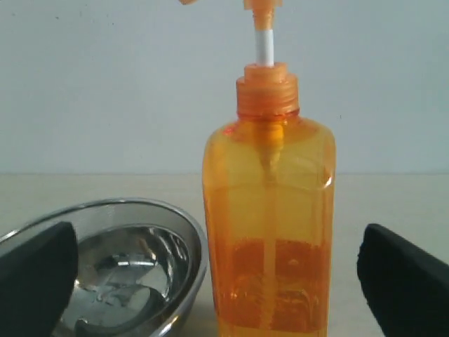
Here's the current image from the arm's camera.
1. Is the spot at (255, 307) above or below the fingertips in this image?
Below.
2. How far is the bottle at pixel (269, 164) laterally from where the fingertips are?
2.6 centimeters to the right.
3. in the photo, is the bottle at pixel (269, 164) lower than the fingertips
No.
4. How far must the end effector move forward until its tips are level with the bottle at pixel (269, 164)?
7.2 centimeters.
